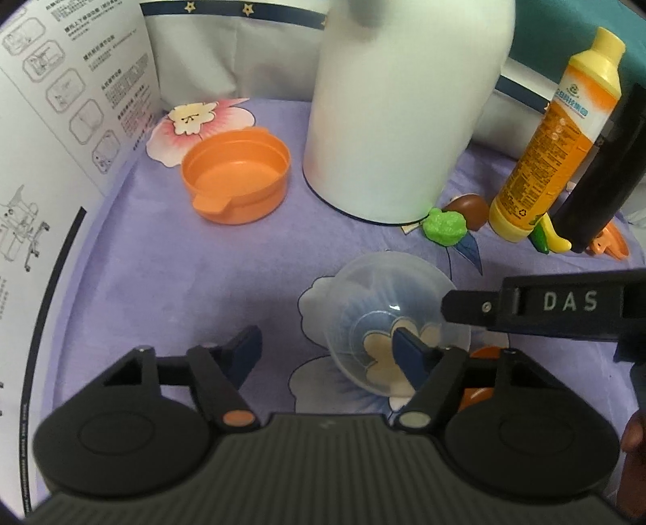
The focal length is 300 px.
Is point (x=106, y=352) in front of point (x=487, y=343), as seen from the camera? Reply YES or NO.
YES
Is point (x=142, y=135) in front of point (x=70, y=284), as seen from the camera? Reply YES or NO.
NO
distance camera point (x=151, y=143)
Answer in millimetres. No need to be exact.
Its depth is about 257 mm.
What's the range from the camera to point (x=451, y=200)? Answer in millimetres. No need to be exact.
About 284 mm.
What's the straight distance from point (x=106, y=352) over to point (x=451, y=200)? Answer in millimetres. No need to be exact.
My estimate is 328 mm.
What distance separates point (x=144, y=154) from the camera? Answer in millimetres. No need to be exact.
Around 247 mm.
